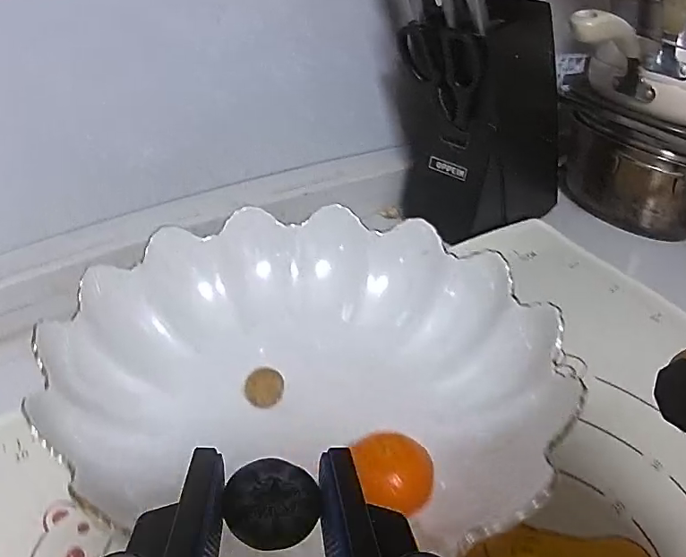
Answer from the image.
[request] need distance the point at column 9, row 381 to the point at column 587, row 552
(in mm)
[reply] About 374 mm.
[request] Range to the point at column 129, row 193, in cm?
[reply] It's about 40.0 cm away.
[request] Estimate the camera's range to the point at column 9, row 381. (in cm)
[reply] Somewhere near 32.1 cm.
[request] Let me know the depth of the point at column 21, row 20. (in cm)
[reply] 28.9 cm, roughly.
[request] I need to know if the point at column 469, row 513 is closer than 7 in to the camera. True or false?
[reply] false
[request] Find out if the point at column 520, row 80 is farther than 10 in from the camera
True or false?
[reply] true
